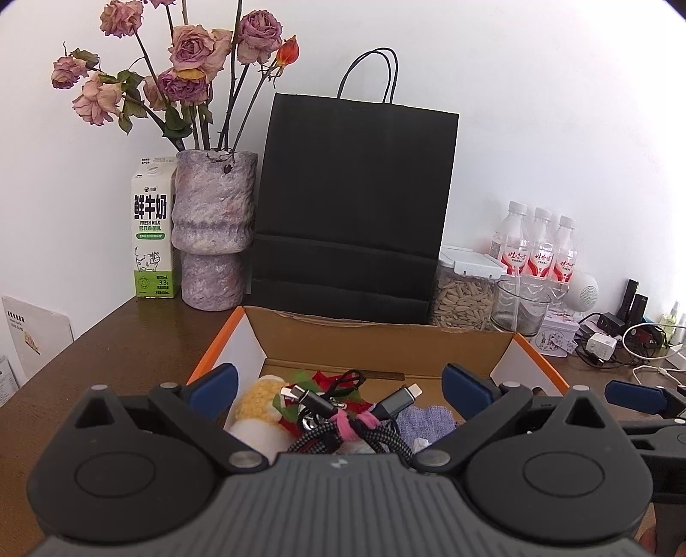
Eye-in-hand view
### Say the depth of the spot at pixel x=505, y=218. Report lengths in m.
Roughly 0.492 m

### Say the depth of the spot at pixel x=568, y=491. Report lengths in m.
Roughly 0.039 m

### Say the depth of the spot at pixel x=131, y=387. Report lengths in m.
Roughly 0.274 m

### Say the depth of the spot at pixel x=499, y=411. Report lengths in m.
Roughly 0.075 m

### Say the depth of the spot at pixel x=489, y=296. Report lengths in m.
Roughly 0.446 m

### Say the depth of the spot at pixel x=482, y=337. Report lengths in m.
Roughly 0.350 m

